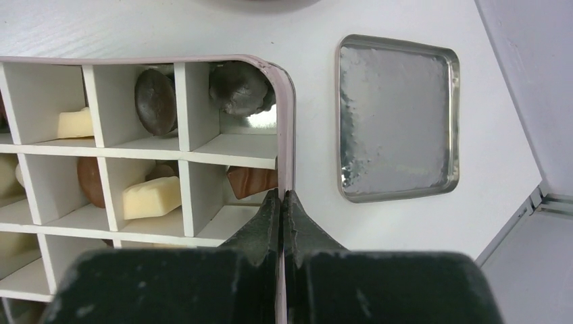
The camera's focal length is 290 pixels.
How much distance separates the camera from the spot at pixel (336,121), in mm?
About 324mm
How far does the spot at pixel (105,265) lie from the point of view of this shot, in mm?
About 33mm
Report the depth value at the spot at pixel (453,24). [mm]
About 388mm
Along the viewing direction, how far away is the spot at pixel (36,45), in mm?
About 221mm
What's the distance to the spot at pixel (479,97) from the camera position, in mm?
About 412mm
